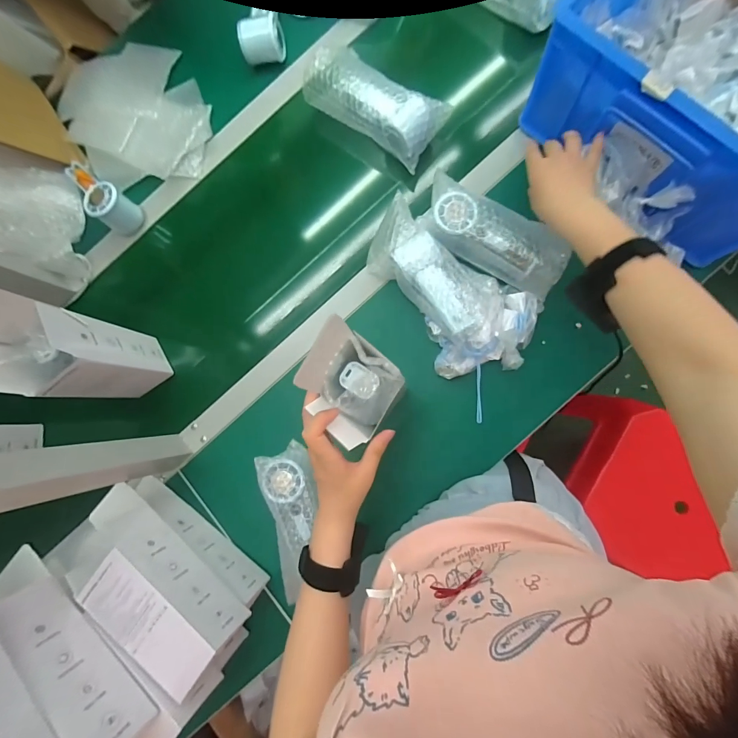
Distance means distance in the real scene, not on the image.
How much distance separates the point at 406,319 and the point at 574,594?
1.295ft

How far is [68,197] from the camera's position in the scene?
604mm

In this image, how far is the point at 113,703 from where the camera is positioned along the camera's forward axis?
347 mm

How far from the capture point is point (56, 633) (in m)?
0.368

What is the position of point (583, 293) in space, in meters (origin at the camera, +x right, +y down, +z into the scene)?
(0.228, -0.081, 0.385)

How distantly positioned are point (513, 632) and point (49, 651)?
1.462 feet

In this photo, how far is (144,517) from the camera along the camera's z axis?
0.452m

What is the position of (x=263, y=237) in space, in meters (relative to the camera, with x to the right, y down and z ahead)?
(-0.272, -0.339, 0.927)

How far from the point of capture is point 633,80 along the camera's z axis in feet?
1.213

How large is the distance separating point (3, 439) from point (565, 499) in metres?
0.765

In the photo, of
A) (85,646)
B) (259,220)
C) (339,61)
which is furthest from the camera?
(259,220)

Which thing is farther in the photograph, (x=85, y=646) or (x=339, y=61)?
(x=339, y=61)

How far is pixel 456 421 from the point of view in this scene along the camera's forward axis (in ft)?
1.674

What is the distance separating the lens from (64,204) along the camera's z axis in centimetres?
60.2

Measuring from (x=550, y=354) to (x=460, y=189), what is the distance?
259 mm

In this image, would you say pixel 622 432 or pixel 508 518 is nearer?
pixel 508 518

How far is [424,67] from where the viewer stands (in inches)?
42.36

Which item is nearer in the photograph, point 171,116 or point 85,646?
point 85,646

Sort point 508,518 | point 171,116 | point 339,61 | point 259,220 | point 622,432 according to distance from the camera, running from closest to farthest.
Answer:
point 508,518
point 339,61
point 171,116
point 622,432
point 259,220

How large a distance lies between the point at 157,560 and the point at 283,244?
0.789 m

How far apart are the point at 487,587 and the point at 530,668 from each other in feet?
0.180

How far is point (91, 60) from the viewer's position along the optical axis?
650 millimetres

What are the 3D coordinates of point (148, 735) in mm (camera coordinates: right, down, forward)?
(-219, 364, 359)
